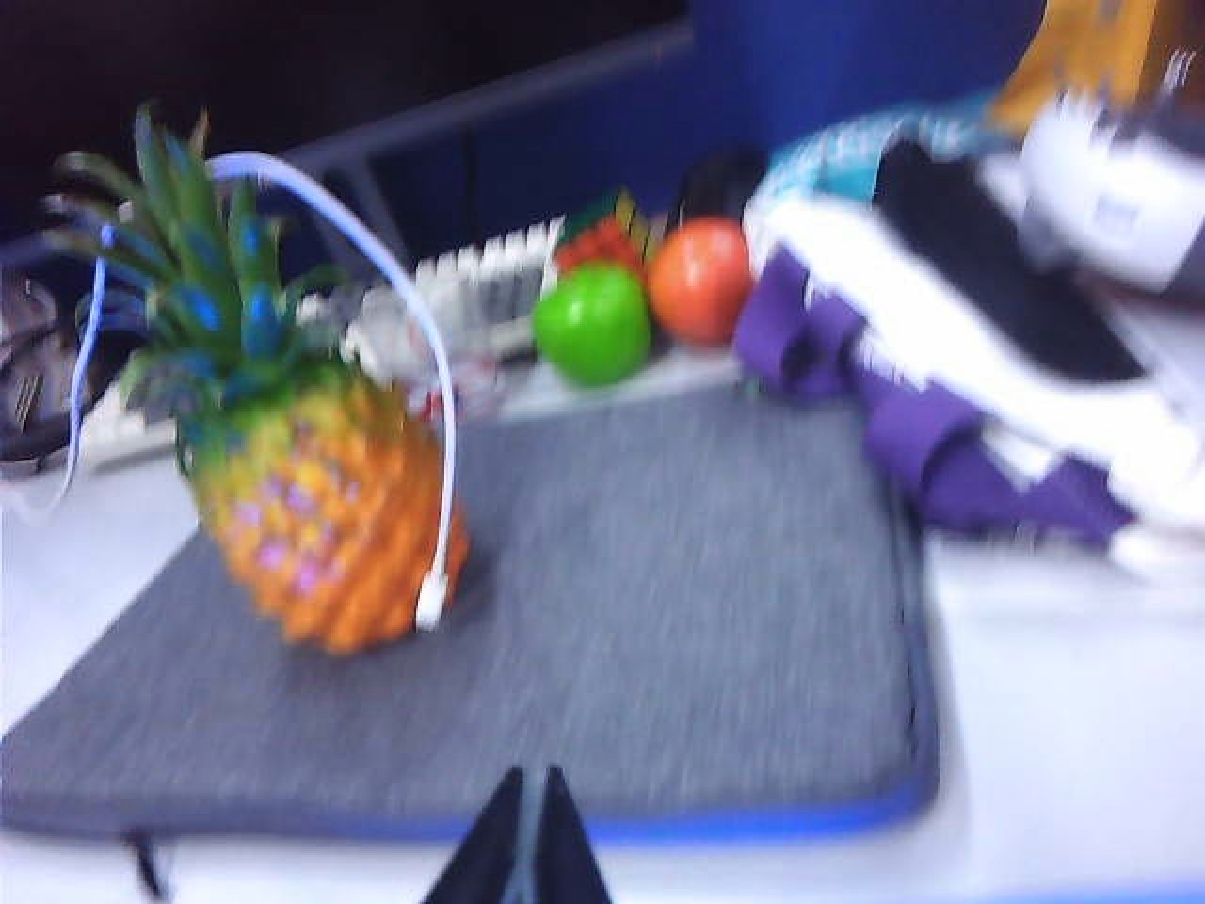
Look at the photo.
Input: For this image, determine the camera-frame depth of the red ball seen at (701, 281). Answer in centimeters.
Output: approx. 53.8 cm
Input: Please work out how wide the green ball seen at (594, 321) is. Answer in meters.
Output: approx. 0.078 m
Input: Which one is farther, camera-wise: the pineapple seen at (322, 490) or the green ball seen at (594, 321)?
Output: the green ball
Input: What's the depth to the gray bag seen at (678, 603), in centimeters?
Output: approx. 34.0 cm
